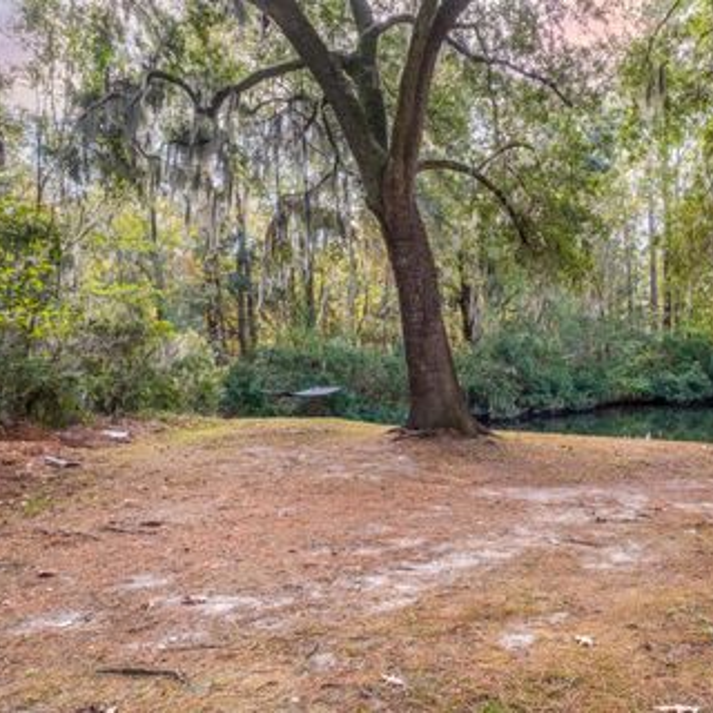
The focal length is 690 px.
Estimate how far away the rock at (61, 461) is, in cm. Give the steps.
Edge pixels: (43, 457), (78, 466)
Physical size ≈ 31.0 cm
Apparent size = sqrt((78 - 43)^2 + (466 - 457)^2) = 36 px
Depth = focal length * physical size / apparent size = 690 * 31.0 / 36 = 594.2 cm
